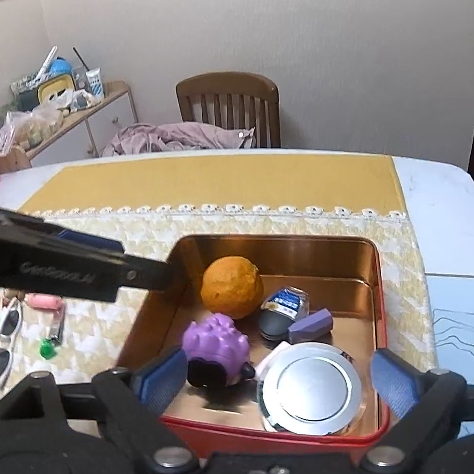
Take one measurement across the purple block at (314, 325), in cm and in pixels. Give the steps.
Actual size ≈ 4.0 cm
Edge pixels: (288, 338), (332, 317)
Size in pixels = √((332 − 288)² + (338 − 317)²) = 49 px
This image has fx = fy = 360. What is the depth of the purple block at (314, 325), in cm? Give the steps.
Depth = focal length × actual size ÷ size in pixels = 360 × 4.0 ÷ 49 = 29.4 cm
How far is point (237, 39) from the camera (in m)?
1.040
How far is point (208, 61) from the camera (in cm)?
110.3
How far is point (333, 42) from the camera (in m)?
1.010
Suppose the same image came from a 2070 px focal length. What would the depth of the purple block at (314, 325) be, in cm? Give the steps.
Depth = focal length × actual size ÷ size in pixels = 2070 × 4.0 ÷ 49 = 169.0 cm
